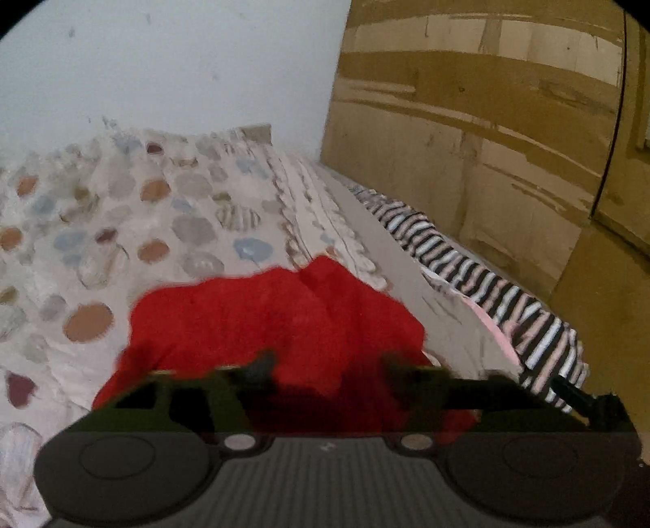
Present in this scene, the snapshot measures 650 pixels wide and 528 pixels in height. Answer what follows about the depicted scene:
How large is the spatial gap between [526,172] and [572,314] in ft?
1.28

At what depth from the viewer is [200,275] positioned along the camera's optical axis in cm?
35.3

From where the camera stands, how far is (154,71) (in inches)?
37.02

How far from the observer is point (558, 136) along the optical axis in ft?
1.73

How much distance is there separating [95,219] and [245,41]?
123.6cm

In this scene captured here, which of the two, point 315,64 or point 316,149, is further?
point 316,149

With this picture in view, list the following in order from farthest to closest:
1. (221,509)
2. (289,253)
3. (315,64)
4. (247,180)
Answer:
(315,64)
(247,180)
(289,253)
(221,509)

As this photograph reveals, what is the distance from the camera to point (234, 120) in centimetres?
126.4

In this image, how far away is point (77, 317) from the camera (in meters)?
0.24

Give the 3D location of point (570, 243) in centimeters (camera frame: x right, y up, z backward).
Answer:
(59.8, 9.8, -56.5)

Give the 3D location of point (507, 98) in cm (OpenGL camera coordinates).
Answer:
(50.4, 51.7, -62.0)

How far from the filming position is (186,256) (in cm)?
37.1

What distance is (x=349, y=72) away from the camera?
1.22 metres

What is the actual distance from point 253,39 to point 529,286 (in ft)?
5.02

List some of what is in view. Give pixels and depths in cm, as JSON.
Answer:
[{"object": "bedspread", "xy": [170, 211], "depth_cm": 43.2}]

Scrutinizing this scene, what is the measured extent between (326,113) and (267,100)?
334 mm

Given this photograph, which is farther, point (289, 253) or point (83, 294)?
point (289, 253)

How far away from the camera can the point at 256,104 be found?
1265mm
